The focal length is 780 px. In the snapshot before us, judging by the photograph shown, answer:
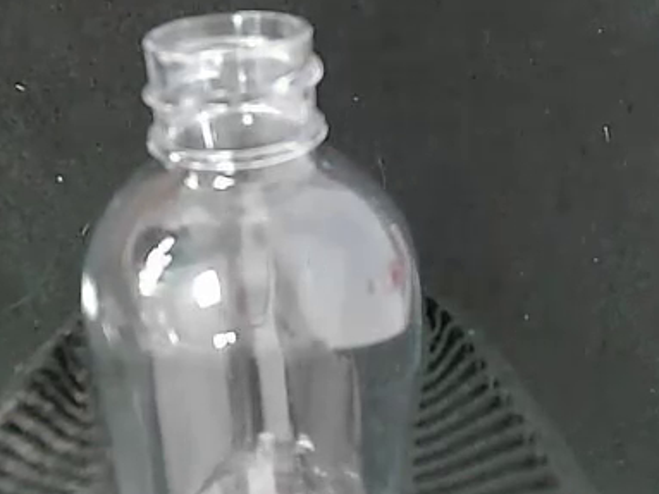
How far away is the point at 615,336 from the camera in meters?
0.212

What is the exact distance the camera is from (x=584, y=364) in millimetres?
210

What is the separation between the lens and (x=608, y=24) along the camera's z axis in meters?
0.206

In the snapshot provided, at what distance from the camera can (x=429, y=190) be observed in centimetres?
19.5

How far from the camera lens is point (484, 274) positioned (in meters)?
0.200

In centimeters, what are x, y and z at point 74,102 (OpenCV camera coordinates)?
(-5.6, -3.2, 17.0)

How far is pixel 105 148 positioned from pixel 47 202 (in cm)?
1.7

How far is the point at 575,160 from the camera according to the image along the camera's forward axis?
20.6 centimetres

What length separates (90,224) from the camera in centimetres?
17.2

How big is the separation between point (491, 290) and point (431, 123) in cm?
4.5

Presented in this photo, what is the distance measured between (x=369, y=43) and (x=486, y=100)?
3.4cm

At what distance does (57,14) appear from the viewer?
168mm

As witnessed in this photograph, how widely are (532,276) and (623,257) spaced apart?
0.089 ft

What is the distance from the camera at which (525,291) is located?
20.4cm

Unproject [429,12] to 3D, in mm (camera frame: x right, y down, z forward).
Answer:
(25, -58, 192)

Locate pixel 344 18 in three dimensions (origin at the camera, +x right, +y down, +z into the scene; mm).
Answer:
(4, -55, 186)

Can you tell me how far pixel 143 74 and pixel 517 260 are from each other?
104mm

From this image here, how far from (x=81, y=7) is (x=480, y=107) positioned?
0.324 feet
